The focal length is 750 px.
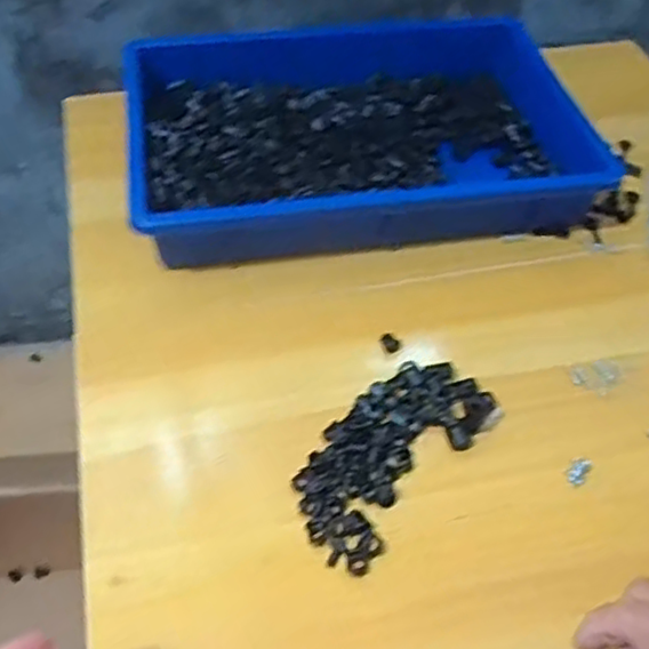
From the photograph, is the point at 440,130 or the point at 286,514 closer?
the point at 286,514

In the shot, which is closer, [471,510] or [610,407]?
[471,510]

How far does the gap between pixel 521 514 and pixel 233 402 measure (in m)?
0.190

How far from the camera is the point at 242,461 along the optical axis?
44.9 cm

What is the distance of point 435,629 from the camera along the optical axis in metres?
0.393

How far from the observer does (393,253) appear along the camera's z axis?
0.581 meters

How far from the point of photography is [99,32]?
81.9cm

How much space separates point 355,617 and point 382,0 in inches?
27.23

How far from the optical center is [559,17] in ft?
2.823

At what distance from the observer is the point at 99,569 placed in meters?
0.408

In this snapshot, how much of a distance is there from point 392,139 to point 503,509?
345 mm

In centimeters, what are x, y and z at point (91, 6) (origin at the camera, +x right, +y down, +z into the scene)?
(-24.8, -34.0, 80.0)

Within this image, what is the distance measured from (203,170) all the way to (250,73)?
187 mm

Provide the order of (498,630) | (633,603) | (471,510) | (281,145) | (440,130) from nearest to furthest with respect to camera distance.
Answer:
(633,603)
(498,630)
(471,510)
(281,145)
(440,130)

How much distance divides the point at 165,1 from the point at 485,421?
597mm

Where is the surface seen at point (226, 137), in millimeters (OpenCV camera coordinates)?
(-77, -147, 586)

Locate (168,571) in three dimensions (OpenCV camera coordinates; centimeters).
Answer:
(-8.5, 13.5, 40.7)

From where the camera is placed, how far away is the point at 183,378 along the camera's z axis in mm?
500

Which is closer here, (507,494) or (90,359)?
(507,494)

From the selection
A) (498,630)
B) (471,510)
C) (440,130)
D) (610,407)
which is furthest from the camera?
(440,130)

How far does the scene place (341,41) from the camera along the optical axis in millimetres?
716

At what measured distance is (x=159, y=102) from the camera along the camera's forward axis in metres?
0.643

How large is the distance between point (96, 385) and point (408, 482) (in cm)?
21.5
